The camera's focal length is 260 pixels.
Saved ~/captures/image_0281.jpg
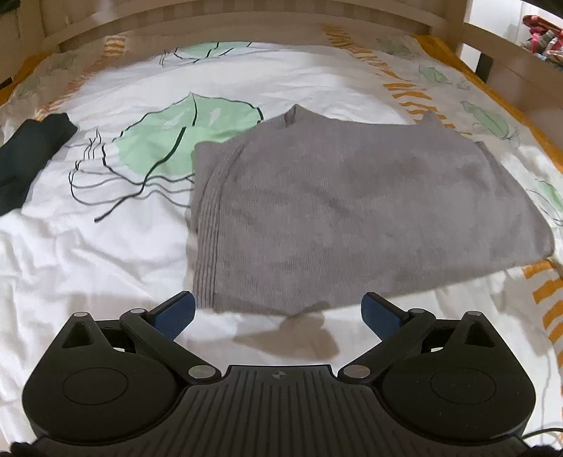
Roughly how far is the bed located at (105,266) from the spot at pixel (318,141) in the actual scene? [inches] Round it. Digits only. 10
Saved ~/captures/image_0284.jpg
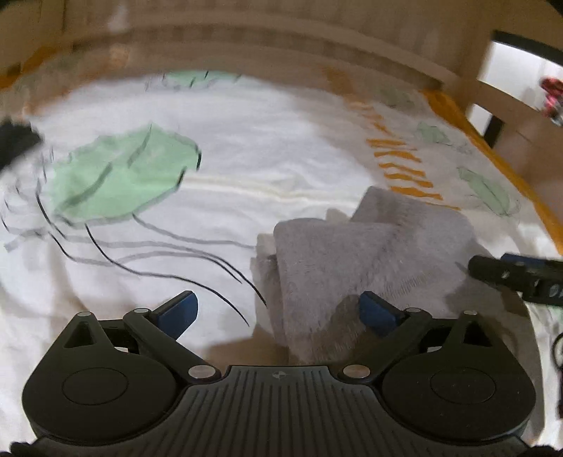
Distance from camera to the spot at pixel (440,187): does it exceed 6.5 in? yes
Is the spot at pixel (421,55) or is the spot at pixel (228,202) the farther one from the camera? spot at pixel (421,55)
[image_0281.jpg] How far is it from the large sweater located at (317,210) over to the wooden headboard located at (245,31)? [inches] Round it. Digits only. 31
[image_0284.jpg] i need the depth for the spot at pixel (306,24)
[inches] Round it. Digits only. 28
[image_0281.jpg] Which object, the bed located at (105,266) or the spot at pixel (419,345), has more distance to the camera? bed located at (105,266)
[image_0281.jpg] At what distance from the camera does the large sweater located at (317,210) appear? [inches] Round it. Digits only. 8
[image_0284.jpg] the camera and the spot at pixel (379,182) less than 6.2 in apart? no
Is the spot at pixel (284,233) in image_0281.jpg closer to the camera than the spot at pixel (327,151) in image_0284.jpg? yes
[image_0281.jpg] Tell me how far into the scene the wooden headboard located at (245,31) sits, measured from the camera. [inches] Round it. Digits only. 25
